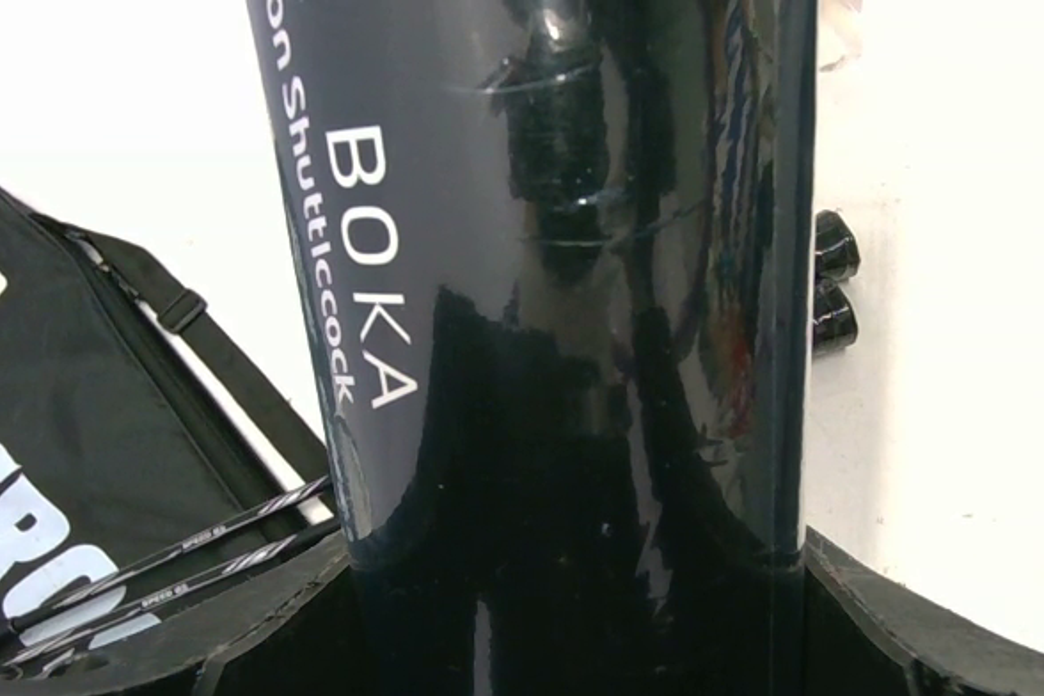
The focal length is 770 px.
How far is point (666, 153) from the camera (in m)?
0.077
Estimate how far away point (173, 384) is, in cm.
36.6
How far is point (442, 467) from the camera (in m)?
0.087
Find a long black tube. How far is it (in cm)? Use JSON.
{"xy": [545, 150], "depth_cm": 7.5}
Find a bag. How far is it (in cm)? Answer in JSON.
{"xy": [59, 451], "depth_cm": 36.4}
